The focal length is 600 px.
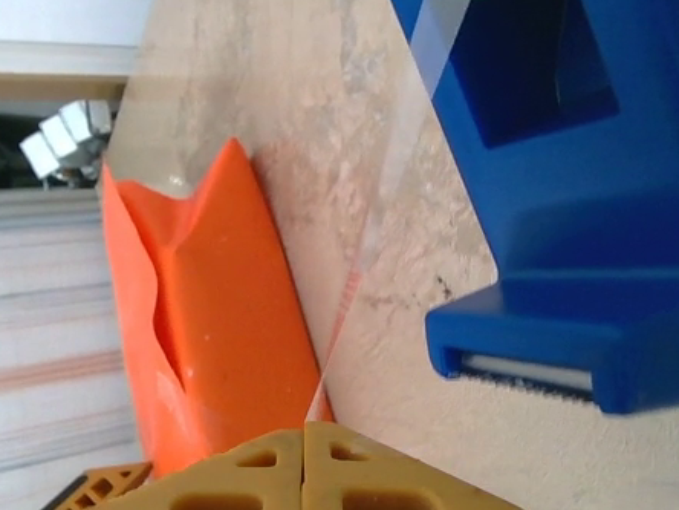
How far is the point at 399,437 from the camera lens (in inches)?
9.99

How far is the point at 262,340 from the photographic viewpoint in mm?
298

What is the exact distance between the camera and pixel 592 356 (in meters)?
0.087

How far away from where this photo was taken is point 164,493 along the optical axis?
70mm

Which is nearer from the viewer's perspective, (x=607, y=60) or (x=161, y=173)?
(x=607, y=60)

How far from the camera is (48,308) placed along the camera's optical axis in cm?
86.9

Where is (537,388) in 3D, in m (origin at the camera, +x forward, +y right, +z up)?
(0.097, 0.031, -0.021)

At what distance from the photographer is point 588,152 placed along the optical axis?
0.101m

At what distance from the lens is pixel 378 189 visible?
248 millimetres

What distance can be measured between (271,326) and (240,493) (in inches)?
9.16

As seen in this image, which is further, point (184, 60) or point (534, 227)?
point (184, 60)

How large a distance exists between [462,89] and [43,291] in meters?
0.889

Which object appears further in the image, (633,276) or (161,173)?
(161,173)

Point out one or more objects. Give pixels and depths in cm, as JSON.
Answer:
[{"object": "tape strip", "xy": [418, 57], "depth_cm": 12.3}, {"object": "cutter", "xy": [529, 374], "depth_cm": 9.8}]

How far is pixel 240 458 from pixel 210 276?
0.731 ft

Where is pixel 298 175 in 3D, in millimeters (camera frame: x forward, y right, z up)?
(307, -21, 41)

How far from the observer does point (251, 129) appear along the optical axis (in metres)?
0.355

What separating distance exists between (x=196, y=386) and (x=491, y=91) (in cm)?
20.4
